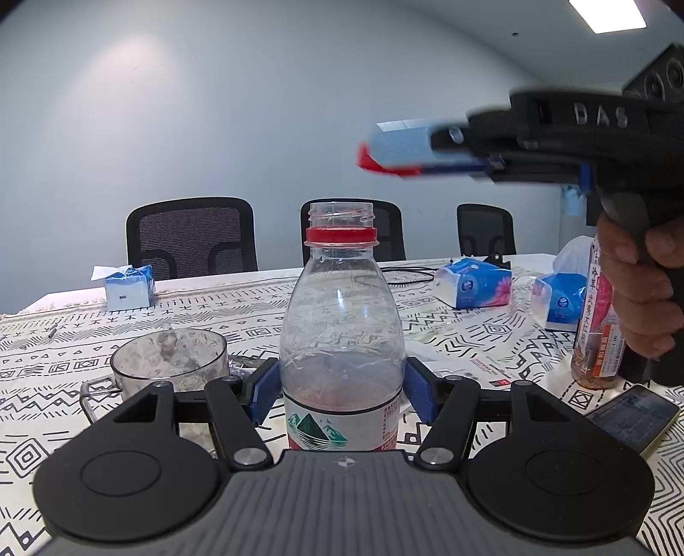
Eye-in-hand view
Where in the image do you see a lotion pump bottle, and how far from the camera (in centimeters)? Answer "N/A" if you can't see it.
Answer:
N/A
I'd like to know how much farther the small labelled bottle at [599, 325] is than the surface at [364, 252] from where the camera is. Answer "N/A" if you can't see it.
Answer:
approx. 12.5 centimeters
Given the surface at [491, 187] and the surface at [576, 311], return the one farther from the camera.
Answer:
the surface at [491, 187]
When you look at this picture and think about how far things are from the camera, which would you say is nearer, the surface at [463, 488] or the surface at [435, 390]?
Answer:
the surface at [463, 488]
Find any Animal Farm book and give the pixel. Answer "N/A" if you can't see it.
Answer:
N/A
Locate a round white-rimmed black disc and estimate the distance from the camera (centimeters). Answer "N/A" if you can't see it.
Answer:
N/A
